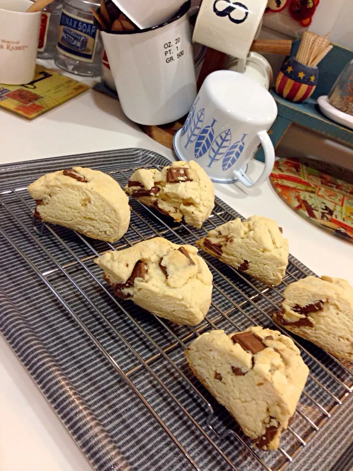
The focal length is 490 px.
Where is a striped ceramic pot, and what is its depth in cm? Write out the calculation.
Position in the image: (296, 81)
Opposite edges: (277, 94), (316, 67)
Span in the image = √((316 − 277)² + (94 − 67)²) = 47 px
Actual span ≈ 4.5 cm
Depth = focal length × actual span / span in the image = 490 × 4.5 / 47 = 46.9 cm
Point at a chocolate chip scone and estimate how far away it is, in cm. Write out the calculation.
Position in the image: (252, 379)
Opposite edges: (209, 332), (289, 422)
Span in the image = √((289 − 209)² + (422 − 332)²) = 120 px
Actual span ≈ 7.0 cm
Depth = focal length × actual span / span in the image = 490 × 7.0 / 120 = 28.6 cm
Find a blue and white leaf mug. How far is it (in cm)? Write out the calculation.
Position in the image: (228, 128)
Opposite edges: (218, 182), (239, 73)
Span in the image = √((239 − 218)² + (182 − 73)²) = 111 px
Actual span ≈ 9.6 cm
Depth = focal length × actual span / span in the image = 490 × 9.6 / 111 = 42.4 cm
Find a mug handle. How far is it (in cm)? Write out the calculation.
Position in the image: (267, 162)
Opposite edges: (248, 186), (270, 140)
Span in the image = √((270 − 248)² + (186 − 140)²) = 51 px
Actual span ≈ 4.4 cm
Depth = focal length × actual span / span in the image = 490 × 4.4 / 51 = 42.3 cm
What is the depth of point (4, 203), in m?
0.35
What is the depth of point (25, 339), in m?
0.29
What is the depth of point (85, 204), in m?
0.34
